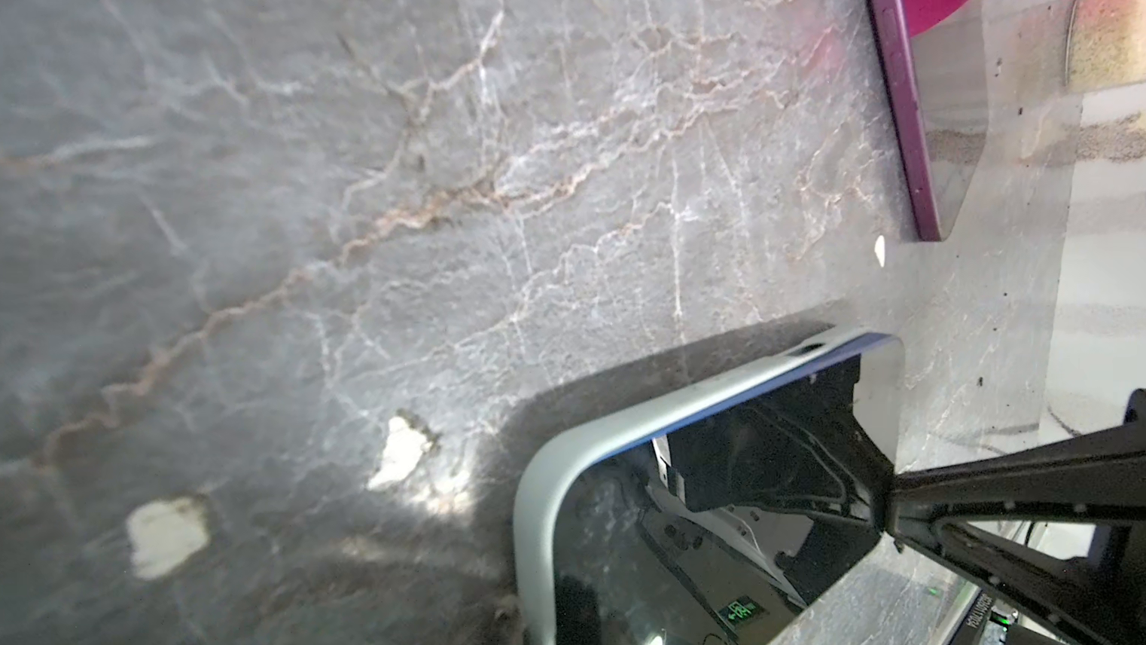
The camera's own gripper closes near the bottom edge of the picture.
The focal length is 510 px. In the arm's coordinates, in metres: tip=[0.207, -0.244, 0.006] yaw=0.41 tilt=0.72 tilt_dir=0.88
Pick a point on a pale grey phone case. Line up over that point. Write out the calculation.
Pale grey phone case: pixel (540, 492)
Spot straight below the gripper: (547, 636)
Gap right in the picture ≈ -0.002 m
Gap up in the picture ≈ 0.027 m
Picture right, in the arm's axes = (cos(yaw), sin(yaw)) = (cos(0.41), sin(0.41)) = (0.917, 0.399)
Picture up, in the arm's axes = (-sin(yaw), cos(yaw)) = (-0.399, 0.917)
Move = gap right × picture right + gap up × picture up = -0.002 × (0.917, 0.399) + 0.027 × (-0.399, 0.917) = (-0.013, 0.024) m
Target = tip + move = (0.207, -0.244) + (-0.013, 0.024) = (0.194, -0.220) m
Distance to move = √((-0.013)² + 0.024²) = 0.027 m
Lined up before the move (within 0.02 m)? 0.027 ≥ 0.02, so no
